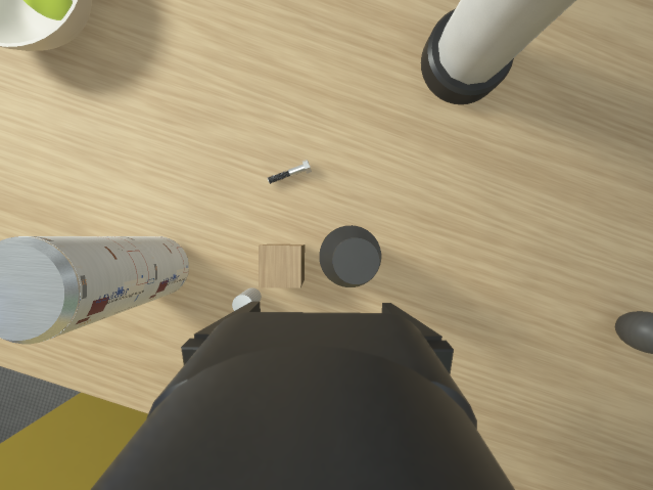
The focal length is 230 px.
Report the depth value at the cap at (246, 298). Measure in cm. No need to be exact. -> 23 centimetres
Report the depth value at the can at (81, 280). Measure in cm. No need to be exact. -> 14 centimetres
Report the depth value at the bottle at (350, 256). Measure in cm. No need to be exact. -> 15 centimetres
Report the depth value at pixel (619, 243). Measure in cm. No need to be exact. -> 26 centimetres
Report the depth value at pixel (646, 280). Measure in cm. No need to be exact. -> 26 centimetres
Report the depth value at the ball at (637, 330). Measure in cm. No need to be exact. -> 24 centimetres
